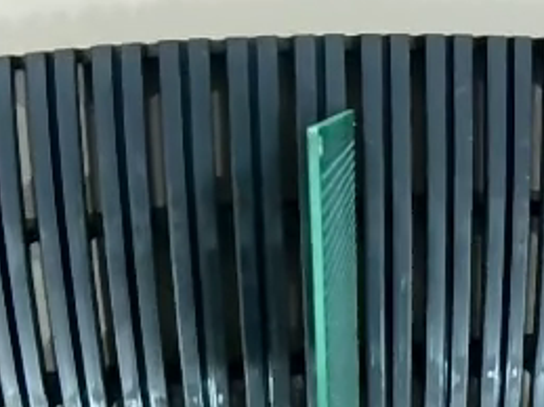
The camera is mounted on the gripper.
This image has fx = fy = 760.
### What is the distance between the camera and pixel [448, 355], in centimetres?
19.3

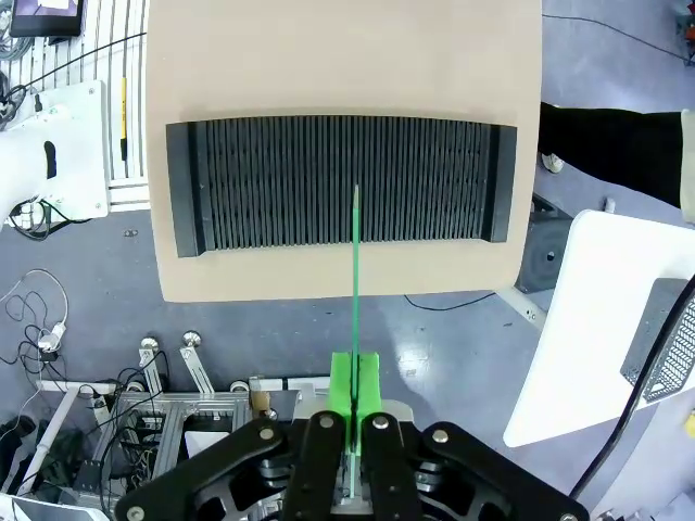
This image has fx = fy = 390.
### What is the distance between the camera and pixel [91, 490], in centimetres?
93.2

